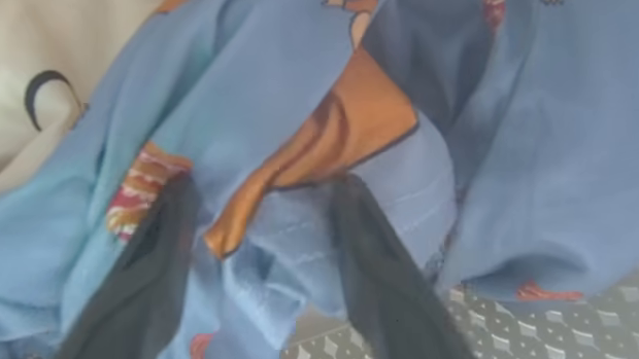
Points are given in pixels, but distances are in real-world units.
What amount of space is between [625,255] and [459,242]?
1.50 inches

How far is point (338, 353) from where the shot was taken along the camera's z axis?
0.225 metres

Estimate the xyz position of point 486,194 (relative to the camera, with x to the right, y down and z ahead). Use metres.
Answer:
(0.041, 0.003, 0.133)

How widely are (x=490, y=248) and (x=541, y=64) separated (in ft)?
0.160

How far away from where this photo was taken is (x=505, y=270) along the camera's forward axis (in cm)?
15.2

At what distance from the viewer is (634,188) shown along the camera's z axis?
123 millimetres

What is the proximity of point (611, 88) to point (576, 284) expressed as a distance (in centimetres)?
5.2

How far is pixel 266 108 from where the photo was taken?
0.337 feet

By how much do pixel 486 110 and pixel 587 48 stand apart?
1.06 inches

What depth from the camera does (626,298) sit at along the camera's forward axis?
0.197 metres

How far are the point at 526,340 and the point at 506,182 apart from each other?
0.103 metres

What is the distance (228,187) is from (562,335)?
156mm

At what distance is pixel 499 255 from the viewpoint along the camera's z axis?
14.0 centimetres

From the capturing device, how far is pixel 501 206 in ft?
0.429

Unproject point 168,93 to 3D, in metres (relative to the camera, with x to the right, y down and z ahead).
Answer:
(-0.032, -0.018, 0.104)

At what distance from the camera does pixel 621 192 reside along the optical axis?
124 millimetres

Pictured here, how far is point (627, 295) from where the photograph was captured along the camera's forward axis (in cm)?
19.7

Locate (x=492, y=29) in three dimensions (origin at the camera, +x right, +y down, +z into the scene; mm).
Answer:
(44, -38, 129)
